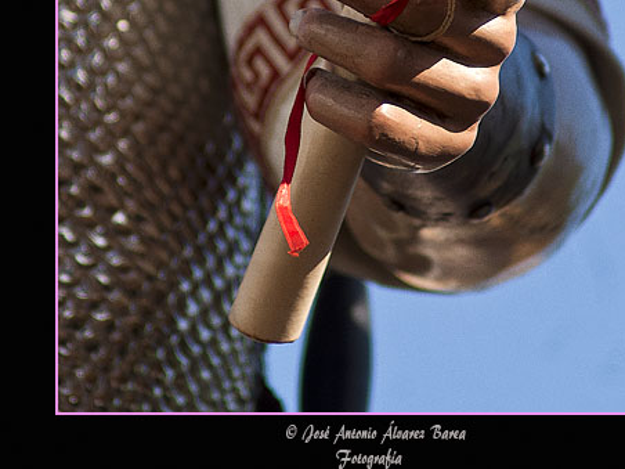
What's the distance to the riveted metal cuff from the camera position? Use centimeters.
The distance from the camera to the riveted metal cuff is 88.2 cm.
Do you think point <542, 114> or the red ribbon is closer to the camera?
The nearer to the camera, of point <542, 114> and the red ribbon, is the red ribbon.
Tell me how far into the scene point <147, 244> sits, measured from the camera. Use centimeters.
The range from the camera to point <147, 244> is 109.4 cm.
How much distance lies between point <542, 114> and the red ribbon near <383, 18>, point to point? Use centimeters.
distance from point <542, 114> to the red ribbon near <383, 18> is roughly 20.1 cm
Between the riveted metal cuff near <490, 151> and point <339, 292>, how far is it? Use centimeters.
Between point <339, 292> and the riveted metal cuff near <490, 151>, the distance is 30.0 cm.
In this picture, how far from the camera is point <176, 260>? Use centimeters.
Measured from the camera, point <176, 260> is 110.4 cm away.
